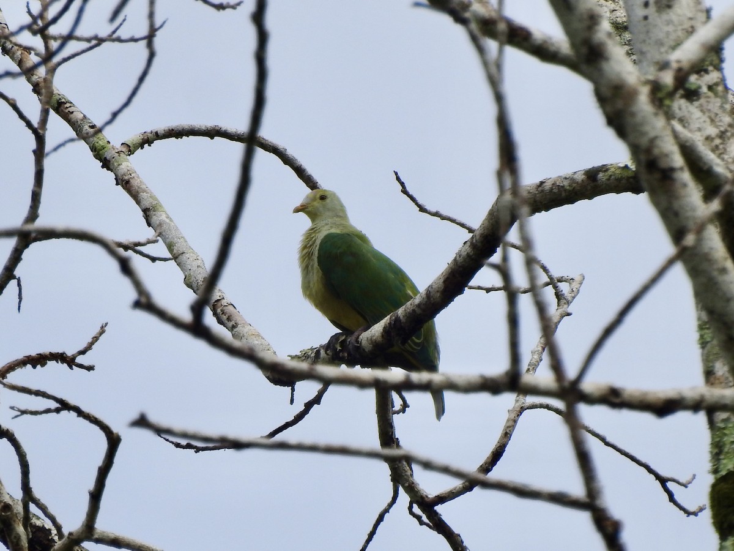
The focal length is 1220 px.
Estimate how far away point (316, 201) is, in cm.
116.4
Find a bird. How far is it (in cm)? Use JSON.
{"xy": [359, 283], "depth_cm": 102.4}
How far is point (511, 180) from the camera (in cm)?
50.7
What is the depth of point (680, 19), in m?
0.573
